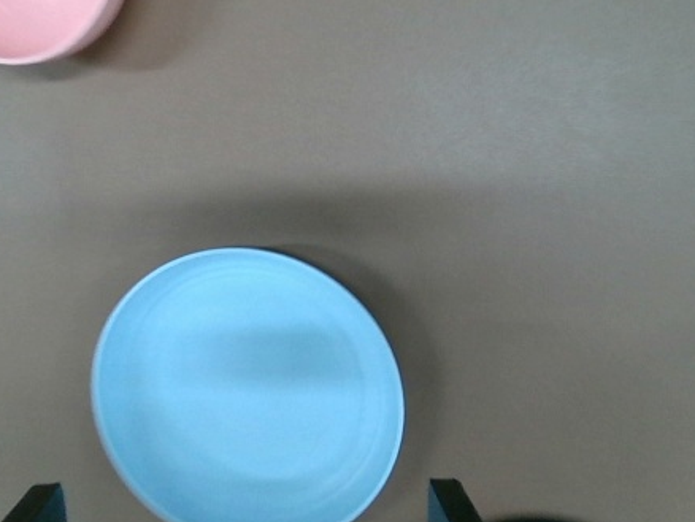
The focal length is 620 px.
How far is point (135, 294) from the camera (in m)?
0.39
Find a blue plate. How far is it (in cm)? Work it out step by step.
Position in the image: (249, 397)
Edge pixels: (92, 399), (402, 399)
Apparent span = 402 − 92 = 310 px
True span ≈ 20.3 cm
Distance = focal length × true span ÷ apparent span = 620 × 20.3 ÷ 310 = 40.6 cm
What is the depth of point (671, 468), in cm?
35.9
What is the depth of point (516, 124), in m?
0.35
